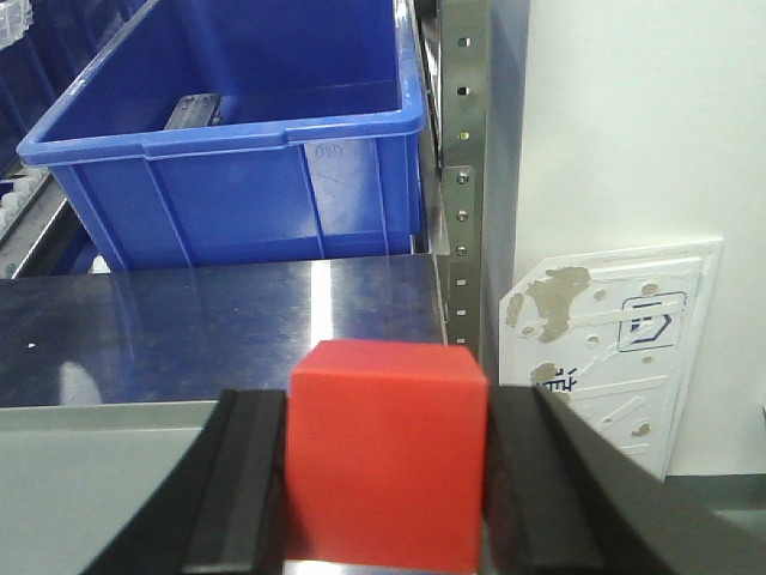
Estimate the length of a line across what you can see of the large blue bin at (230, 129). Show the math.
True size ≈ 33.7 cm
Edge pixels: (24, 139), (424, 121)
Size in pixels = √((424 − 24)² + (139 − 121)²) = 400 px
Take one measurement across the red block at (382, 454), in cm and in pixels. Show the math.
True size ≈ 3.2 cm
Edge pixels: (286, 449), (483, 460)
Size in pixels = √((483 − 286)² + (460 − 449)²) = 197 px
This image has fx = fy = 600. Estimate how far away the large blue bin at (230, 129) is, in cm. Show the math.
Distance = focal length × true size / size in pixels = 600 × 33.7 / 400 = 50.5 cm
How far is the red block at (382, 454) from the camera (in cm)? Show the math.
Distance = focal length × true size / size in pixels = 600 × 3.2 / 197 = 9.7 cm
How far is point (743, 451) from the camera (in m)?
1.078
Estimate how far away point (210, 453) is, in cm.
9.0
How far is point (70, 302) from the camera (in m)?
0.520
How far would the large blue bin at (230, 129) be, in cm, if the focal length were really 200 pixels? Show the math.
Distance = focal length × true size / size in pixels = 200 × 33.7 / 400 = 16.9 cm
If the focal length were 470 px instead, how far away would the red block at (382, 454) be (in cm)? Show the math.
Distance = focal length × true size / size in pixels = 470 × 3.2 / 197 = 7.6 cm
